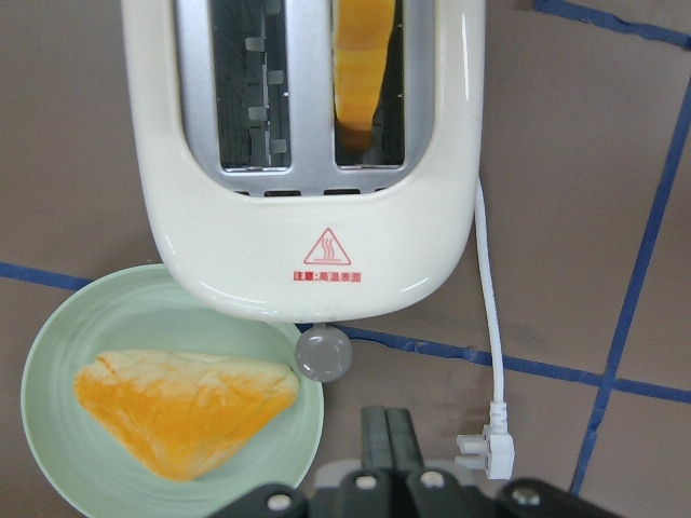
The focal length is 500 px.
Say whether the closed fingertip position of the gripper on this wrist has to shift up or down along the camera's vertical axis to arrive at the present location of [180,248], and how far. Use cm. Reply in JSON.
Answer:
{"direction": "up", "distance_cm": 6.3}

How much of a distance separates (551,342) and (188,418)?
0.253 metres

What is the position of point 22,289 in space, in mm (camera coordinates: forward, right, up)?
(335, -222, -23)

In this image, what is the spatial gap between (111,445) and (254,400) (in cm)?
11.9

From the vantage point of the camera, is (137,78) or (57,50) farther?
(57,50)

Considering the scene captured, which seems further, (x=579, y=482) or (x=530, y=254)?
(x=579, y=482)

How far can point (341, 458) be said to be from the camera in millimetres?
367

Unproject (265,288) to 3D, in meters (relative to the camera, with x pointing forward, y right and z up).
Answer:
(0.185, -0.032, -0.012)

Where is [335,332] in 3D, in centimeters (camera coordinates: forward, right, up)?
(20.8, -0.7, -3.2)

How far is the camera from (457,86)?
0.581 ft

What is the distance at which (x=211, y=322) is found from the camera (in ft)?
1.115

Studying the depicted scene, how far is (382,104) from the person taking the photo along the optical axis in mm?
188

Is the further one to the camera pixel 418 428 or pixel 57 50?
pixel 418 428

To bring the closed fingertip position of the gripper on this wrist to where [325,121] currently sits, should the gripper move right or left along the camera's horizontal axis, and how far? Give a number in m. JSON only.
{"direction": "left", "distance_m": 0.020}

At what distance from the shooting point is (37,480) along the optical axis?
0.357 metres

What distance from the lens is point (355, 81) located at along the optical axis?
146 millimetres

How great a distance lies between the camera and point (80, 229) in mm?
330

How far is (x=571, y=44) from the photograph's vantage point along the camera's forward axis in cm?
32.8

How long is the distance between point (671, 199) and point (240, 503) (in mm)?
358

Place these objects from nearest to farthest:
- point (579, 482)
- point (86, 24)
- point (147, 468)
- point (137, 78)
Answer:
point (137, 78) < point (86, 24) < point (147, 468) < point (579, 482)

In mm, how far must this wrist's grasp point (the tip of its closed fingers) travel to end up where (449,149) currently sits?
104

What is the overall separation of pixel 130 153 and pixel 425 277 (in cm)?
23.2

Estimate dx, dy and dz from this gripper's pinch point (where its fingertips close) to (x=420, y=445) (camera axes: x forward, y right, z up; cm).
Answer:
(20.9, 4.0, -8.0)

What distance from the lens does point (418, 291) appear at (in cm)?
19.2

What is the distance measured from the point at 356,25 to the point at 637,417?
0.376 metres

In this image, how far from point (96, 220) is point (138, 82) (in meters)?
0.188

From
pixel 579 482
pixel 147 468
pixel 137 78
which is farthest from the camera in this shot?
pixel 579 482
